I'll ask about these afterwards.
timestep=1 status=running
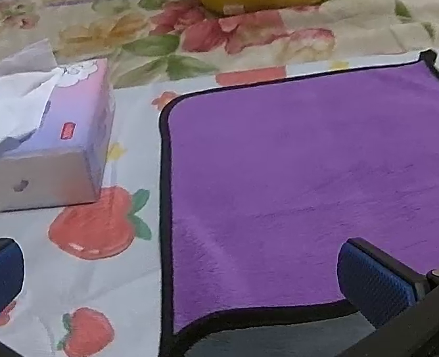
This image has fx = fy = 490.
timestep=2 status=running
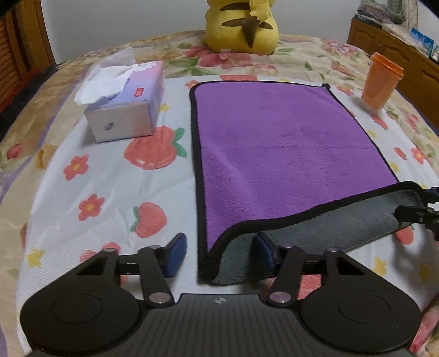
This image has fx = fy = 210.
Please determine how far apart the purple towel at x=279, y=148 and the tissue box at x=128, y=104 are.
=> ~0.191 meters
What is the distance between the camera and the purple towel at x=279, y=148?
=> That's 0.240 meters.
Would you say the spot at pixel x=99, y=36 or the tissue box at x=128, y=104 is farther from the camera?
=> The farther one is the spot at pixel x=99, y=36.
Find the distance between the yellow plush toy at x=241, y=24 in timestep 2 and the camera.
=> Estimated at 0.421 meters.
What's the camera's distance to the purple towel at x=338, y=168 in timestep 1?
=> About 0.374 meters.
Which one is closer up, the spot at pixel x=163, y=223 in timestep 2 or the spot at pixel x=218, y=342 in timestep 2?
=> Pretty sure it's the spot at pixel x=218, y=342 in timestep 2.
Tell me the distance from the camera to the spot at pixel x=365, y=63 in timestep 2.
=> About 0.634 meters from the camera.
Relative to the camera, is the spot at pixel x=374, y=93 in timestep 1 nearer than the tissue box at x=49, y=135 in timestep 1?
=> no
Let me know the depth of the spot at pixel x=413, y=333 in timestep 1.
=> 0.077 meters or so.
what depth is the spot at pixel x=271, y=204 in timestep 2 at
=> Approximately 0.192 meters.
